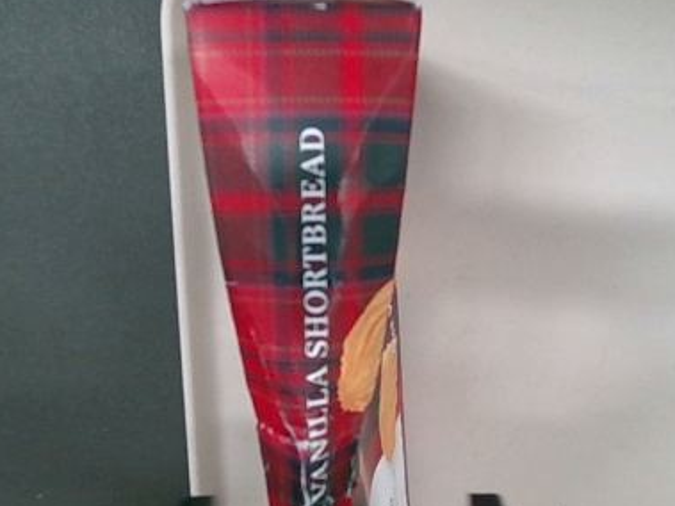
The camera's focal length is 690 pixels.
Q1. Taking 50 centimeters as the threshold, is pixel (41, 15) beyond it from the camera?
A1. no

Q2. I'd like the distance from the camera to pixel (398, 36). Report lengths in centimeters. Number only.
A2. 12

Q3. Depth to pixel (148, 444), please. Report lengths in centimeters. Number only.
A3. 24

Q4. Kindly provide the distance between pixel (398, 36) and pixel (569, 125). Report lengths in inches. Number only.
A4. 5

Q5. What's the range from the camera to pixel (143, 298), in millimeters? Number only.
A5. 234

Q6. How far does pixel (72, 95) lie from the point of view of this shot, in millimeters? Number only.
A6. 221

